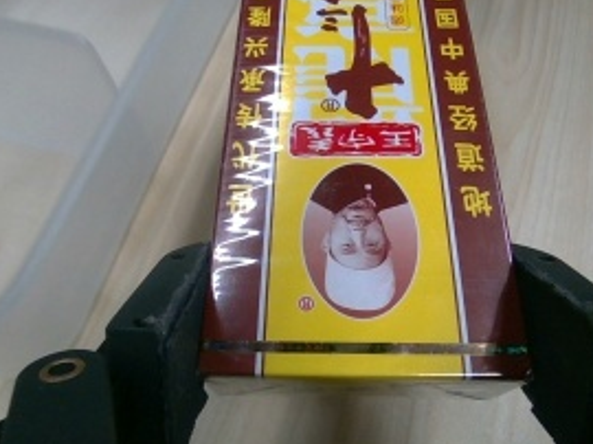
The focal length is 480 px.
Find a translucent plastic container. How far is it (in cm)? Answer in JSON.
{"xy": [20, 82], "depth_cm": 14.5}
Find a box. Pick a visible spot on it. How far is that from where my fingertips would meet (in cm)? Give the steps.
Where the fingertips would meet: at (354, 277), depth ≈ 11.4 cm
Box: at (363, 293), depth ≈ 7.7 cm
Forward = object depth - fingertip depth = 7.7 - 11.4 = -3.7 cm
Right of the fingertips ≈ -0.2 cm
Down from the fingertips ≈ 0.0 cm
Straight-line distance = √(forward² + right² + down²) = √((-3.7)² + (-0.2)² + 0.0²) = 3.7 cm
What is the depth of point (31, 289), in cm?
11.1
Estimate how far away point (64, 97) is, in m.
0.147
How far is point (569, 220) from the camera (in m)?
0.179
